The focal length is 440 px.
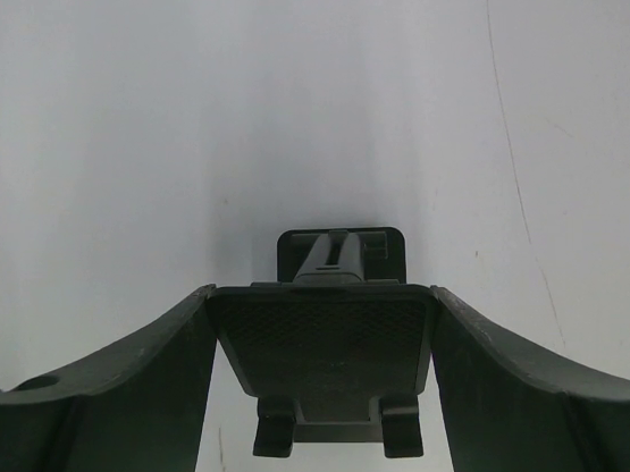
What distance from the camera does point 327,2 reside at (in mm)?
277

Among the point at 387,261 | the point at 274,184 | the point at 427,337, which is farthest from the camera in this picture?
the point at 274,184

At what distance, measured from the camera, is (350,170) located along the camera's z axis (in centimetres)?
26.6

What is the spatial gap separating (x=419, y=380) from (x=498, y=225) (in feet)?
0.457

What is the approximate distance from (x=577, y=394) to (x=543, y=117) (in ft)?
0.781

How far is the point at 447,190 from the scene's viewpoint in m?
0.258

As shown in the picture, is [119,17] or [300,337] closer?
[300,337]

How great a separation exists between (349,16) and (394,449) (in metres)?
0.244

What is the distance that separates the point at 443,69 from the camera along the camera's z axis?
26.5 centimetres

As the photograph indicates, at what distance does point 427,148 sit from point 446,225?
4.8cm

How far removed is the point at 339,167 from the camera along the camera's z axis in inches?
10.51

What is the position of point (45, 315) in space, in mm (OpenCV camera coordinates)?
(-167, 50, 280)

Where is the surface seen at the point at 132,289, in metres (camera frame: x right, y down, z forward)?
(-0.112, 0.033, 0.275)

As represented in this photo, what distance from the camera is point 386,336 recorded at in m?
0.135

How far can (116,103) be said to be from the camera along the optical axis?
28.7 cm

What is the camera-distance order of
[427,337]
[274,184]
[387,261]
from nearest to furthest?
[427,337]
[387,261]
[274,184]

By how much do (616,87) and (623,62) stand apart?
16 millimetres

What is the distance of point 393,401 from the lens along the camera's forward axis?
0.156m

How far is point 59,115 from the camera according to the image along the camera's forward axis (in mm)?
291

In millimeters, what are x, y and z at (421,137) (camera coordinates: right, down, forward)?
(64, -59, 263)

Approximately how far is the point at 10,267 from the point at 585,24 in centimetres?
38.4

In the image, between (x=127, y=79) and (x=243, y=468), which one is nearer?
(x=243, y=468)
